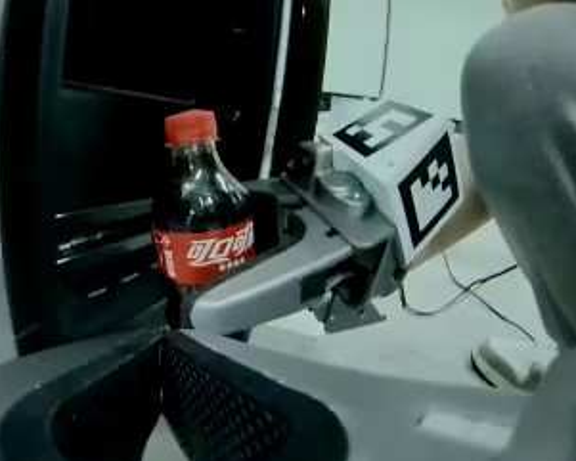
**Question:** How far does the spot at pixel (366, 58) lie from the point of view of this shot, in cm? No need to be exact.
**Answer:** The depth is 295 centimeters.

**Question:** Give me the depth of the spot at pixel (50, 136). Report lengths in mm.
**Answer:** That's 106 millimeters.

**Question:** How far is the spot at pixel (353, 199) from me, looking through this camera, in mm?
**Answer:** Roughly 181 millimeters from the viewpoint.

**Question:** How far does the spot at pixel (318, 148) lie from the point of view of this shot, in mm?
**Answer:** I'd say 202 millimeters.

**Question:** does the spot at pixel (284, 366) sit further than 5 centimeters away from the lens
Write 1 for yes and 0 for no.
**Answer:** 1

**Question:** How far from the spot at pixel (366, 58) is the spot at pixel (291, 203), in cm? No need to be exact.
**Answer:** The distance is about 338 centimeters.

